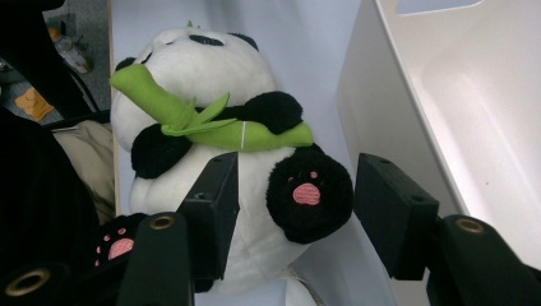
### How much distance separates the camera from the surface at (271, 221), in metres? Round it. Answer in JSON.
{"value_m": 0.17}

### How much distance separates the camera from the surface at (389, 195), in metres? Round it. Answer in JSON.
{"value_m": 0.08}

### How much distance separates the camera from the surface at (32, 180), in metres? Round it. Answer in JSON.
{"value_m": 0.32}

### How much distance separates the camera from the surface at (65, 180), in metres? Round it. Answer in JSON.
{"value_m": 0.36}

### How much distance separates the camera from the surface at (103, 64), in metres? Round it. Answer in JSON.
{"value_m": 1.19}

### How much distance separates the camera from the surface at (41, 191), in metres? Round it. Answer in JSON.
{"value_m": 0.33}

